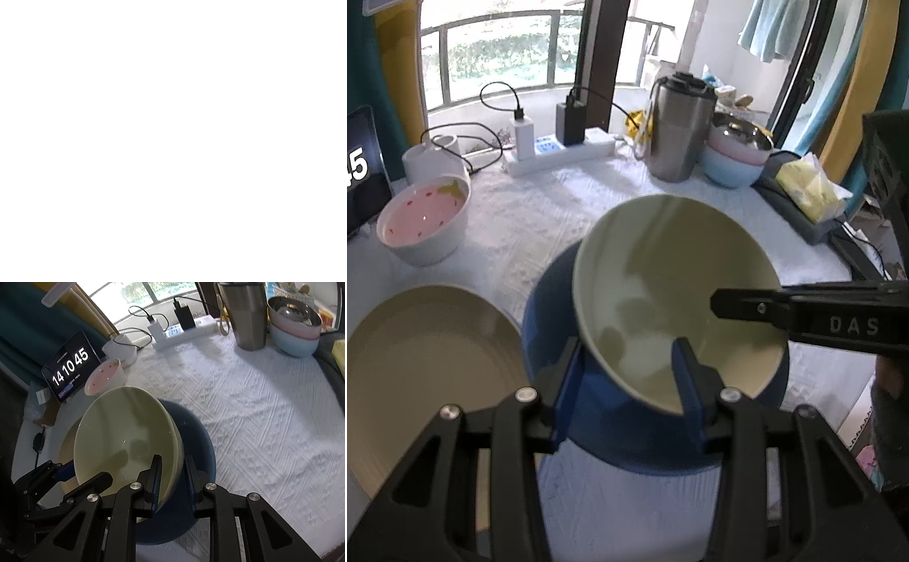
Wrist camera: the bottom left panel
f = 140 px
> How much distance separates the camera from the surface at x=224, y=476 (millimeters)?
174mm
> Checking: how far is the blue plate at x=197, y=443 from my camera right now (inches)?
5.1in
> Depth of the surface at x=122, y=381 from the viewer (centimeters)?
32.5cm
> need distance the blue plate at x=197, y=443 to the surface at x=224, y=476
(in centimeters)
8.6cm
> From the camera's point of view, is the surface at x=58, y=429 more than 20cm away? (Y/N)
Y
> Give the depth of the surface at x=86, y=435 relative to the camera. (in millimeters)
141mm
